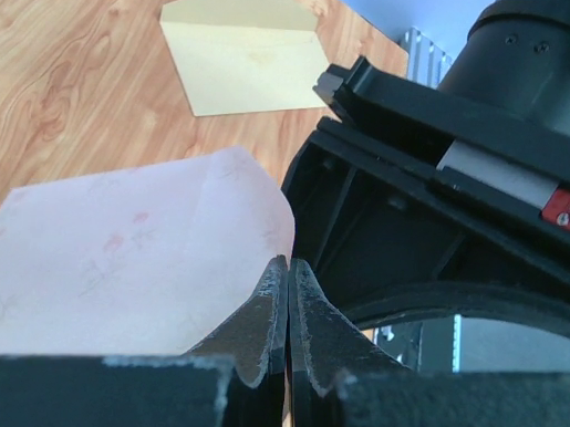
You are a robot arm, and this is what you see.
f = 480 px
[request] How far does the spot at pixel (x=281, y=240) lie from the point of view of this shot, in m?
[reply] 0.166 m.
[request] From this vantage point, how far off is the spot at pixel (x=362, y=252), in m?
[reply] 0.155 m.
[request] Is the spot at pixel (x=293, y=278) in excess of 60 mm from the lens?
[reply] Yep.
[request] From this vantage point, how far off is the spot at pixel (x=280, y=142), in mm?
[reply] 526 mm.
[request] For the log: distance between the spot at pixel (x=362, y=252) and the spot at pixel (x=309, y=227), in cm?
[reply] 2.4 cm.
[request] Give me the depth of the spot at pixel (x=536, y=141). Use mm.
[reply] 112 mm.
